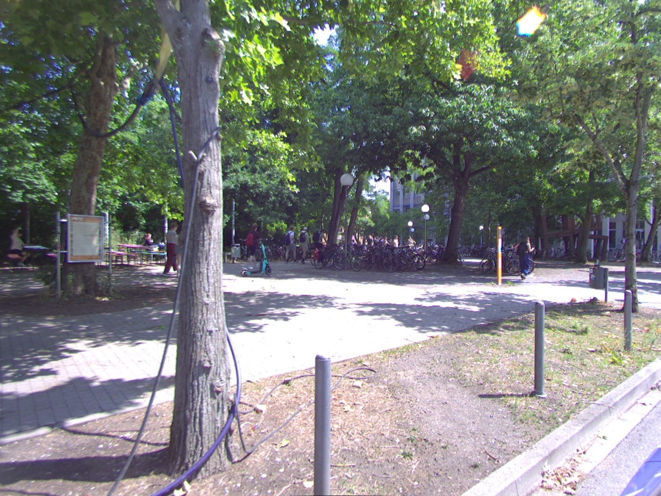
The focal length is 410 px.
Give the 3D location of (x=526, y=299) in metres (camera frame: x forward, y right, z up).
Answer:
(9.63, 4.67, -1.17)

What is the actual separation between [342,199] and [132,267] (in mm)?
16312

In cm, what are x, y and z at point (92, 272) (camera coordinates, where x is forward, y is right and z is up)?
(1413, -804, -78)

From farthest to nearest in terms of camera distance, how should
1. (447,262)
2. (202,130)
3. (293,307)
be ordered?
(447,262) → (293,307) → (202,130)

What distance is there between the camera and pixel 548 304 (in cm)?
885

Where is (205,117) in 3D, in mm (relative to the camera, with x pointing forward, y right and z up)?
(2431, -735, 739)

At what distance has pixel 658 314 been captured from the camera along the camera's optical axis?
814cm

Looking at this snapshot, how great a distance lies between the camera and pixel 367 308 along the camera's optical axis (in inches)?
311

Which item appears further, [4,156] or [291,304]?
[4,156]

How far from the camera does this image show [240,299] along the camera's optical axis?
8.63 metres

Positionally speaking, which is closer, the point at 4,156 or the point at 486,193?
the point at 4,156

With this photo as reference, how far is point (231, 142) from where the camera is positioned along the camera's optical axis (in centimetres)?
246

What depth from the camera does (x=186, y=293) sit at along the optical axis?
31.1 ft

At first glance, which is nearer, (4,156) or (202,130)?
(202,130)

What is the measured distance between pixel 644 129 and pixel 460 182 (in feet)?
42.0

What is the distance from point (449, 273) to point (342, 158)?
8.08 m

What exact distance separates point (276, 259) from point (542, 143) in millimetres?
15215

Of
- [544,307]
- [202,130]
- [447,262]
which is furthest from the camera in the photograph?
[447,262]

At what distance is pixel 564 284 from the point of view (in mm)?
13179

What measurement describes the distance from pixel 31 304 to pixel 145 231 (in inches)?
727

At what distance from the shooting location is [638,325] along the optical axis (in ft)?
22.7

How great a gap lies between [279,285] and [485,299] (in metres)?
5.30

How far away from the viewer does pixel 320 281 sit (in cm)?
1252
